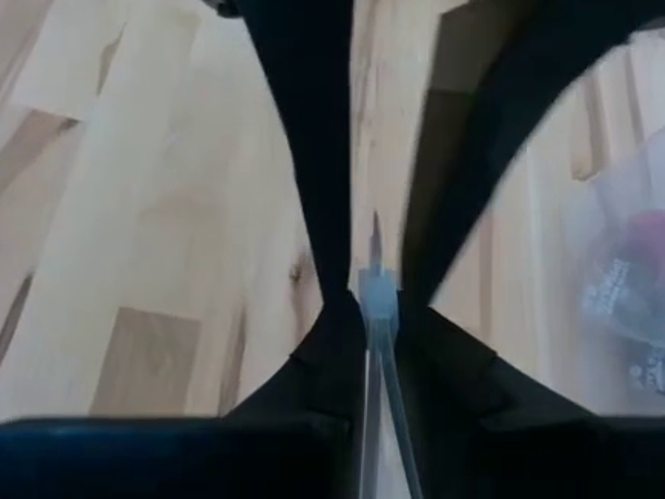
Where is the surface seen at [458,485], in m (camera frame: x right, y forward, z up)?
(0.017, 0.069, -0.032)

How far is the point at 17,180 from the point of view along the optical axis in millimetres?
267

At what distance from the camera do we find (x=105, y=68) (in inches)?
12.03

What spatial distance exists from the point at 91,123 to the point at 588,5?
0.918ft

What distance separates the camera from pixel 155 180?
29.2 centimetres

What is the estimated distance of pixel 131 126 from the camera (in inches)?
11.75

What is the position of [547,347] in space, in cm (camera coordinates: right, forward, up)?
(14.6, 34.1, -6.7)

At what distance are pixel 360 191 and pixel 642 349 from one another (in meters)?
0.215

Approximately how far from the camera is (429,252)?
111 millimetres

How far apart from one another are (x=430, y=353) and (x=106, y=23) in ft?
1.081

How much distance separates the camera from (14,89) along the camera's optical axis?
0.283 meters

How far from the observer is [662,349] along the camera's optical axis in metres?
0.319

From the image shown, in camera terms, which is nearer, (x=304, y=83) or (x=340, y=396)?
(x=340, y=396)

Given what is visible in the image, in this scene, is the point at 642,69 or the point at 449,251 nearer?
the point at 449,251

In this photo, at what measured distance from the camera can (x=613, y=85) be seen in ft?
1.505

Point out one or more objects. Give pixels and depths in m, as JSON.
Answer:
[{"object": "bag", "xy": [377, 292], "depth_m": 0.104}]

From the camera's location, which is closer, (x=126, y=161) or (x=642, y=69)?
(x=126, y=161)

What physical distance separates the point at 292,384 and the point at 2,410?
0.229 m
